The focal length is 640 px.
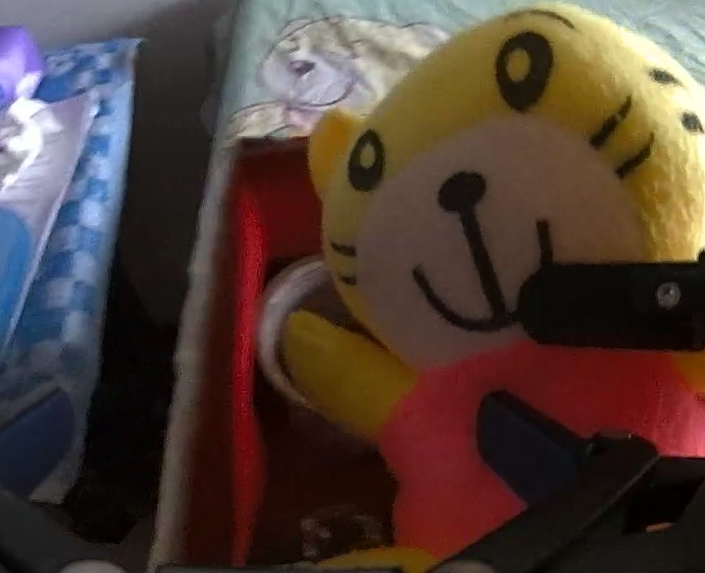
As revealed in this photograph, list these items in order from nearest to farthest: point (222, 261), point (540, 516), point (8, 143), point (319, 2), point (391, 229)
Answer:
point (540, 516) → point (391, 229) → point (222, 261) → point (8, 143) → point (319, 2)

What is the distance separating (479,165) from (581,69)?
32 millimetres

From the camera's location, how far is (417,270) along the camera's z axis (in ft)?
0.515

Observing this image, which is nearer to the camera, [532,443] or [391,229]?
[532,443]

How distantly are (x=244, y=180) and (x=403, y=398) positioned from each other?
109mm

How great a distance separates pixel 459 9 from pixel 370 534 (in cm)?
42.2

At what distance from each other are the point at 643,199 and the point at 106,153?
40.1 centimetres

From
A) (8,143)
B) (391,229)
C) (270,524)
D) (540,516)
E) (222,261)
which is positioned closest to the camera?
(540,516)

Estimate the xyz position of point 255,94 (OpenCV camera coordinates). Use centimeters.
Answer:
(-6.8, -13.8, 44.0)

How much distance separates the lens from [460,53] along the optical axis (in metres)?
0.145

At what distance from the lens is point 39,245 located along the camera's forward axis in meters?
0.382

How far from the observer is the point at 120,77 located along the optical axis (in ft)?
1.570

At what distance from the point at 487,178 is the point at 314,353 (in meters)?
0.076

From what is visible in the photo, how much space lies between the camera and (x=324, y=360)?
0.606 feet

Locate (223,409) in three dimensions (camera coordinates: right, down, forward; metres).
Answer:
(-0.040, 0.039, 0.194)

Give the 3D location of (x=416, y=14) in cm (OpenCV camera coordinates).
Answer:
(5.7, -22.3, 49.0)

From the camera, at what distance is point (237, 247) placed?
21.7 cm

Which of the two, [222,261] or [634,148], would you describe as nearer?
[634,148]

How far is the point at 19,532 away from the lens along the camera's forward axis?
0.064m

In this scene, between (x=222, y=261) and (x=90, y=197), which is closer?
(x=222, y=261)

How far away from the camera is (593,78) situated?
128mm

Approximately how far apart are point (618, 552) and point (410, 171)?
4.17 inches

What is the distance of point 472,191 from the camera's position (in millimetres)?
144
